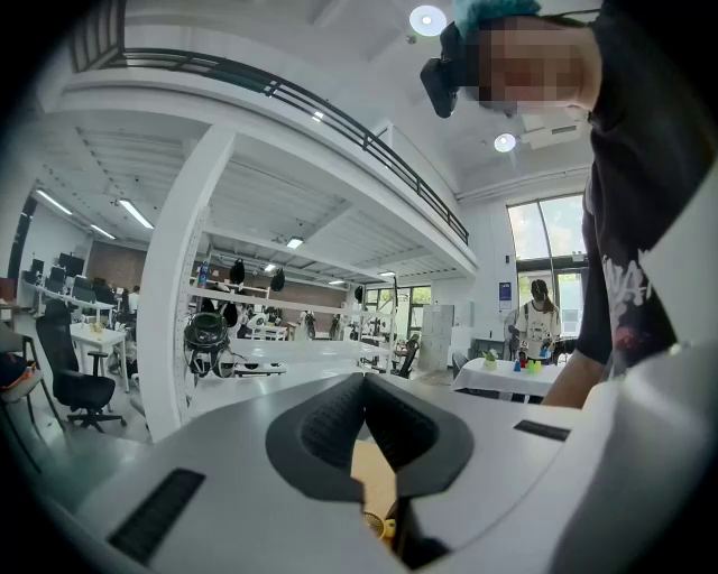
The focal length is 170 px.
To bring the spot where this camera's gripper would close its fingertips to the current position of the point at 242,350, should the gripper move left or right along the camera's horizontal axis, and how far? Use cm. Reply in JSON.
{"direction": "left", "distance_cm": 91.5}

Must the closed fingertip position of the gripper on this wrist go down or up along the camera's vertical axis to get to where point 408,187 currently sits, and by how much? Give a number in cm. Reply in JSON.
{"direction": "up", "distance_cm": 135.4}

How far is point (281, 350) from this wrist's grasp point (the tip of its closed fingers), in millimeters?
1510

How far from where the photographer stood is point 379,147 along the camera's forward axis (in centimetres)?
218.9

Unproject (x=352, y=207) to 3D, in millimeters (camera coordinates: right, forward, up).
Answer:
(-121, 1985, 1012)

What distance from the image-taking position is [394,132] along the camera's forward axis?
2650 mm

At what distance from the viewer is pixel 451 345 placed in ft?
12.672

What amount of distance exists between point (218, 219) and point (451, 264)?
15.503ft

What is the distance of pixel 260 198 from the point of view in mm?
2041

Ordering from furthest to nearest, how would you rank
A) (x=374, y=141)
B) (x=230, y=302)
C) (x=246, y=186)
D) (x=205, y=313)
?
(x=374, y=141) > (x=246, y=186) > (x=230, y=302) > (x=205, y=313)

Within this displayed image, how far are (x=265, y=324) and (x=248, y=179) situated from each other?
137.49 inches

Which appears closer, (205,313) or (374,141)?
(205,313)

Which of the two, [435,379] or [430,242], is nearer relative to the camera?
[430,242]

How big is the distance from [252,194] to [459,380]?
3319 millimetres

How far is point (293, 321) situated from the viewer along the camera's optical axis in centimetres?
537.4

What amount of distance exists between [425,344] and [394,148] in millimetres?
4700

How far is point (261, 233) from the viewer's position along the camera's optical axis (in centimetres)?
304.0

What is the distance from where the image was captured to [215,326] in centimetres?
96.1

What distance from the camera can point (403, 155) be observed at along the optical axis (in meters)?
2.809

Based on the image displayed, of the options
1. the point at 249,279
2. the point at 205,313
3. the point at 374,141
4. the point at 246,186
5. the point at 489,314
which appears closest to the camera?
the point at 205,313

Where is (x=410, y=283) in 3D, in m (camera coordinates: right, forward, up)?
(1.516, 5.303, 0.197)

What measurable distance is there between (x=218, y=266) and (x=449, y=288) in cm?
677.4

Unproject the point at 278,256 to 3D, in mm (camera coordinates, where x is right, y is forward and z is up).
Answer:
(-889, 1678, 352)

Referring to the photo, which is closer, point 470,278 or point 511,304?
point 511,304

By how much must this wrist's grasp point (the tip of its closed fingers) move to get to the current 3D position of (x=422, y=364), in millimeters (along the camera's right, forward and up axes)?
(1639, 4203, -2039)

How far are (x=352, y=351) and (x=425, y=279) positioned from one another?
12.758 ft

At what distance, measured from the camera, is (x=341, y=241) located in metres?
3.404
